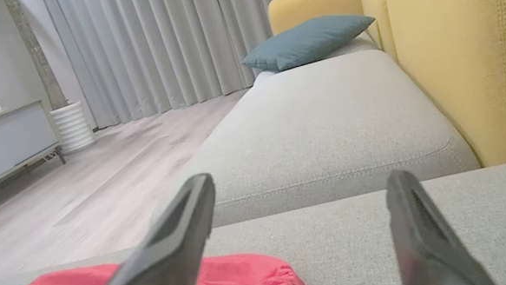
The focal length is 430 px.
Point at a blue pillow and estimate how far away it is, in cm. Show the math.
Position in the image: (304, 44)
Endpoints: (254, 67), (365, 16)
Apparent size = √((365 − 254)² + (67 − 16)²) = 122 px
Real size ≈ 51.3 cm
Depth = focal length × real size ÷ apparent size = 430 × 51.3 ÷ 122 = 180.8 cm
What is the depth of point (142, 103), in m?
4.004
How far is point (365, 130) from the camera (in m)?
0.725
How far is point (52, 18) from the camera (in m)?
3.811
